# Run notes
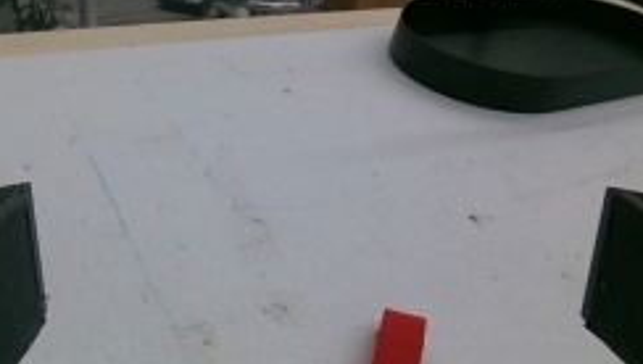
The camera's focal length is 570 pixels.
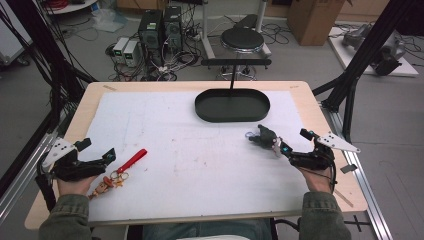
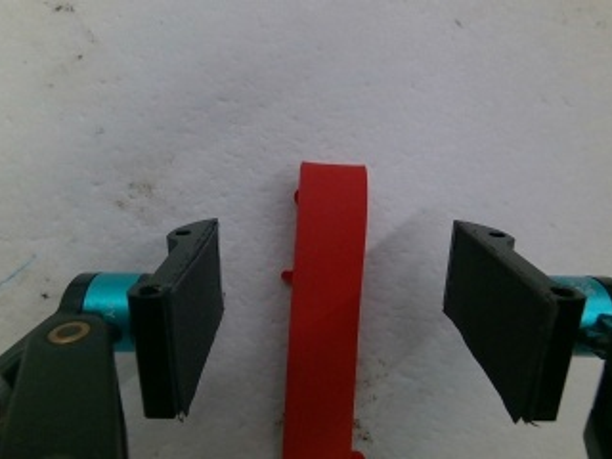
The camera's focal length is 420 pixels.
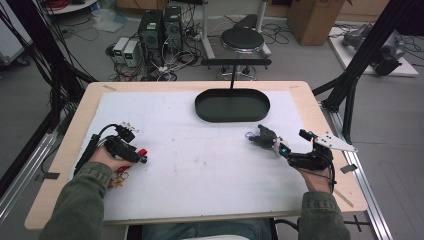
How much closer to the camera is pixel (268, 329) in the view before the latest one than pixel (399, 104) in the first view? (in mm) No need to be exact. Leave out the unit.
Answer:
301
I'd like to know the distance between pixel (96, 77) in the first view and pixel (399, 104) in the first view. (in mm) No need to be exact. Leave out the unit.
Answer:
207
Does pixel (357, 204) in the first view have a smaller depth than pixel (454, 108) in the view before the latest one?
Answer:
no
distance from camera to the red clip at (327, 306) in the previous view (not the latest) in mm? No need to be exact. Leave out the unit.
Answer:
98
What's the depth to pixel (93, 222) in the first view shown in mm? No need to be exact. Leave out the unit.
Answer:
246
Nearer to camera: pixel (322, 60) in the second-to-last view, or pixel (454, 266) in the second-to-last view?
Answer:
pixel (454, 266) in the second-to-last view
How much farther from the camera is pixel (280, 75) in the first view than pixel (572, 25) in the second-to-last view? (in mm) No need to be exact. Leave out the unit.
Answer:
283
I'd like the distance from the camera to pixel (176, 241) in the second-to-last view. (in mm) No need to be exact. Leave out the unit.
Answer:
81
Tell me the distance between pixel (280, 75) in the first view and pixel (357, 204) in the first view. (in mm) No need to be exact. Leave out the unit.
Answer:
152
